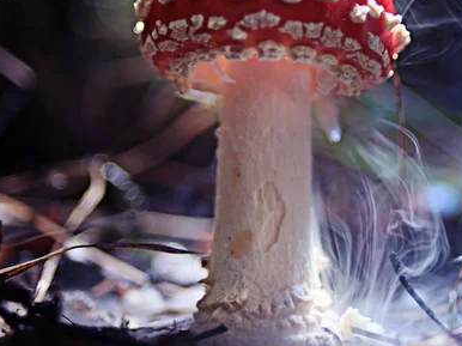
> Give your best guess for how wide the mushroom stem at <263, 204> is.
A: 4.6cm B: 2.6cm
B
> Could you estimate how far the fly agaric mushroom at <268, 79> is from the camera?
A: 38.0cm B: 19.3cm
B
